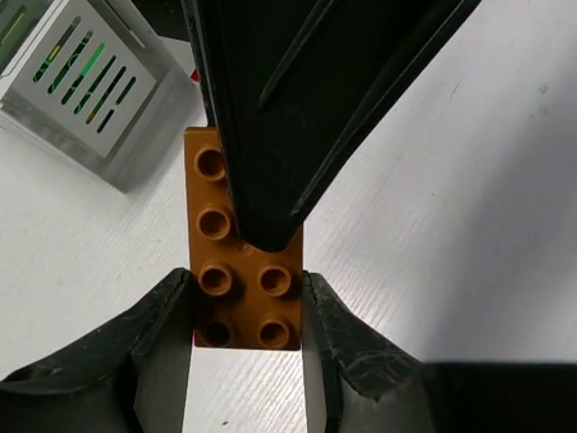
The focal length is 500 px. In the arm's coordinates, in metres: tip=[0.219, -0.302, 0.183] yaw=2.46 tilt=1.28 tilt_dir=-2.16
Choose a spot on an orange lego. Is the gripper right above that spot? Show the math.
Orange lego: pixel (248, 285)
Spot straight below the gripper: (248, 282)
Gap right in the picture: about 0.003 m
Gap up in the picture: about -0.004 m
Picture right, in the arm's axes = (cos(yaw), sin(yaw)) = (cos(2.46), sin(2.46)) = (-0.777, 0.630)
Picture up, in the arm's axes = (-sin(yaw), cos(yaw)) = (-0.630, -0.777)
Move = gap right * picture right + gap up * picture up = 0.003 * (-0.777, 0.630) + (-0.004) * (-0.630, -0.777) = (0.000, 0.005) m
Target = tip + move = (0.219, -0.302) + (0.000, 0.005) = (0.219, -0.297) m
Length of the move = sqrt(0.000^2 + 0.005^2) = 0.005 m
Lined up (within 0.02 m)? 0.005 < 0.02, so yes
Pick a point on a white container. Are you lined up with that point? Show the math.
White container: pixel (13, 0)
Spot straight below the gripper: (248, 282)
Gap right in the picture: about -0.204 m
Gap up in the picture: about 0.239 m
Picture right, in the arm's axes = (cos(yaw), sin(yaw)) = (cos(2.46), sin(2.46)) = (-0.777, 0.630)
Picture up, in the arm's axes = (-sin(yaw), cos(yaw)) = (-0.630, -0.777)
Move = gap right * picture right + gap up * picture up = -0.204 * (-0.777, 0.630) + 0.239 * (-0.630, -0.777) = (0.008, -0.314) m
Target = tip + move = (0.219, -0.302) + (0.008, -0.314) = (0.227, -0.616) m
Length of the move = sqrt(0.008^2 + (-0.314)^2) = 0.314 m
Lined up (within 0.02 m)? 0.314 >= 0.02, so no
